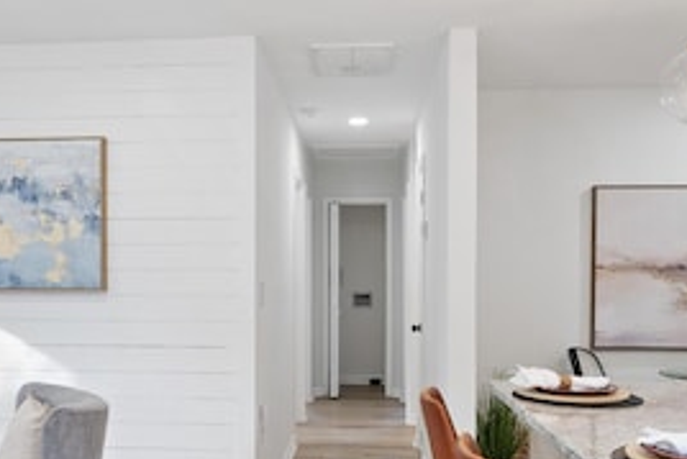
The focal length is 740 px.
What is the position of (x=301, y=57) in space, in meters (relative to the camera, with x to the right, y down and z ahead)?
(-0.26, -0.95, 4.24)

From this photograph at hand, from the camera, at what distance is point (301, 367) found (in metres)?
6.65

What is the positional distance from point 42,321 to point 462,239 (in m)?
2.22

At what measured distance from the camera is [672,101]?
2.76 meters

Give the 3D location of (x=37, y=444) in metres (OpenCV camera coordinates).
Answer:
(-1.13, 0.80, 2.57)

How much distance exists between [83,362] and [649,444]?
2.98 metres

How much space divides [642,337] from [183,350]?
3080 millimetres

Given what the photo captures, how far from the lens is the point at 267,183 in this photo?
4223mm

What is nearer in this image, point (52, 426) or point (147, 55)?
point (52, 426)

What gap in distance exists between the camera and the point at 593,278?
5087 millimetres

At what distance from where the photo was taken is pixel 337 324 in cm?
801

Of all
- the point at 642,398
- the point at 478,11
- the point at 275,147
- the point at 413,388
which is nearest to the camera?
the point at 642,398

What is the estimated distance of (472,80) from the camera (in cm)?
376

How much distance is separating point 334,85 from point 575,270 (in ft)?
6.73

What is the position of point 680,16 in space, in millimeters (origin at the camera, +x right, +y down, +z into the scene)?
(1594, -997, 3778)

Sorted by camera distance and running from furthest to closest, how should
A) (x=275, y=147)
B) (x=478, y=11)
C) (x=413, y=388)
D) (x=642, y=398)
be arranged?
1. (x=413, y=388)
2. (x=275, y=147)
3. (x=478, y=11)
4. (x=642, y=398)

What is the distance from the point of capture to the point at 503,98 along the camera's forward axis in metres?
5.23

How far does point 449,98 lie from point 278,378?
2050mm

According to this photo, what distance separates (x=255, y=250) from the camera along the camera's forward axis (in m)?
3.79

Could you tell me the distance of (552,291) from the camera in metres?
5.14

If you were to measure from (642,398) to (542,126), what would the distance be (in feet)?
10.1

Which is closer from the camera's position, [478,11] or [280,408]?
[478,11]
